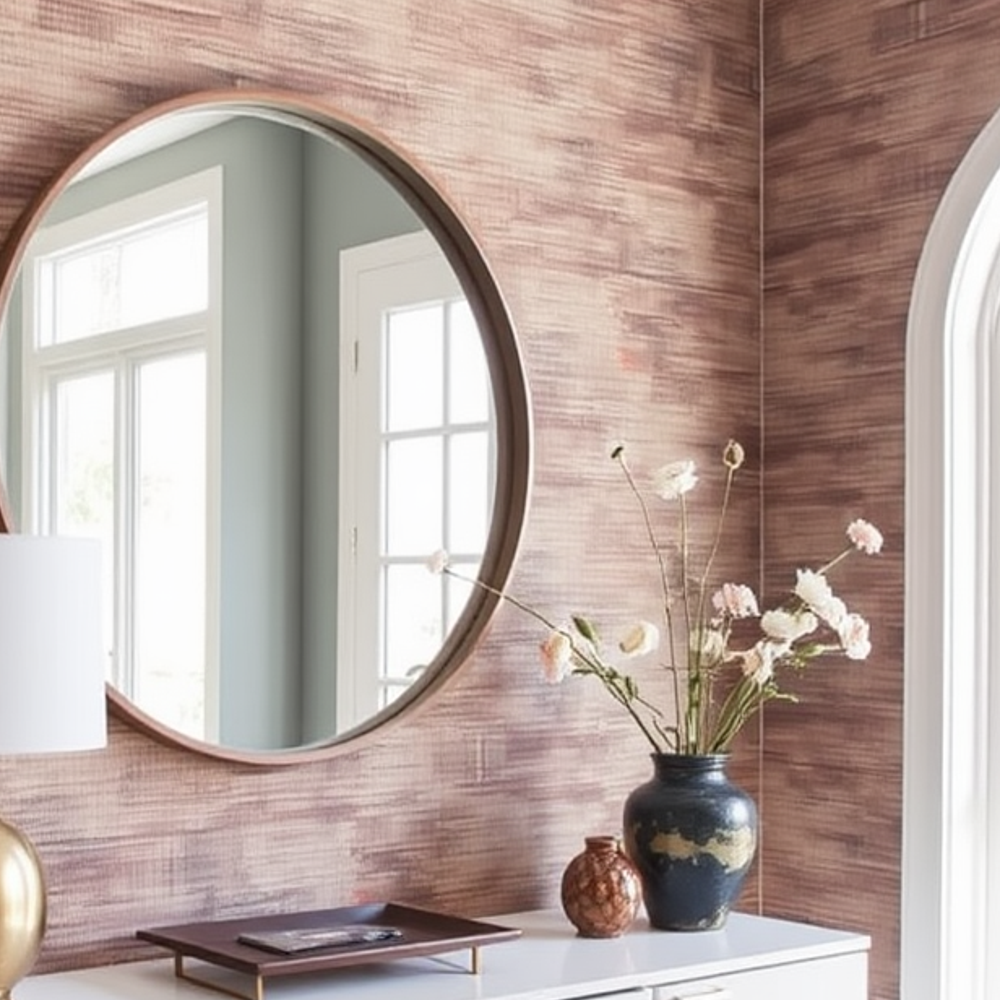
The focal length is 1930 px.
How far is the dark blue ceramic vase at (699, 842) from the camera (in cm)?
292.2
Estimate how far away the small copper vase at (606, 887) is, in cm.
286.3
